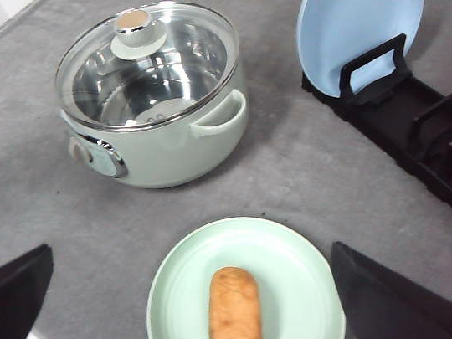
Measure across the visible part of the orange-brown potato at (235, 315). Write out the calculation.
Real size ≈ 4.7 cm
Endpoints: (209, 315), (259, 315)
Apparent size = 259 − 209 = 50 px
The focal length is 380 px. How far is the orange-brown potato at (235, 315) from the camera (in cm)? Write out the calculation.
Distance from the camera = focal length × real size ÷ apparent size = 380 × 4.7 ÷ 50 = 35.7 cm
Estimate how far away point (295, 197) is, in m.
0.479
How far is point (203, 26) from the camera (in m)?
0.524
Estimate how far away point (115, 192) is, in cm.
53.8
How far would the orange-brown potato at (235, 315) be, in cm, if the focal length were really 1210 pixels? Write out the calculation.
Distance from the camera = focal length × real size ÷ apparent size = 1210 × 4.7 ÷ 50 = 113.7 cm
